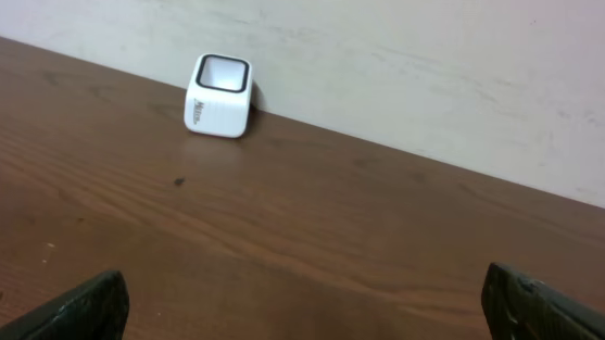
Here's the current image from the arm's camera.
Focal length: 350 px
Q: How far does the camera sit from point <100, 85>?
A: 22.6 in
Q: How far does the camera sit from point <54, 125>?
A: 17.6 in
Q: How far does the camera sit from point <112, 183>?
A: 14.8 in
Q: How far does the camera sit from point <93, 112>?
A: 19.6 in
